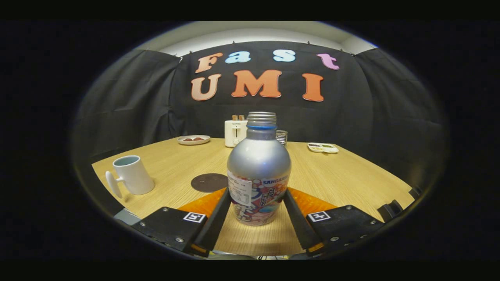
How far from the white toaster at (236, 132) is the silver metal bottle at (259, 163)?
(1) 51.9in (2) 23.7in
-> 2
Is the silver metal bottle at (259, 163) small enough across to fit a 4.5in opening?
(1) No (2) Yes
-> 2
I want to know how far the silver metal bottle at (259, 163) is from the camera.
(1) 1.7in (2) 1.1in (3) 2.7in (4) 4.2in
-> 4
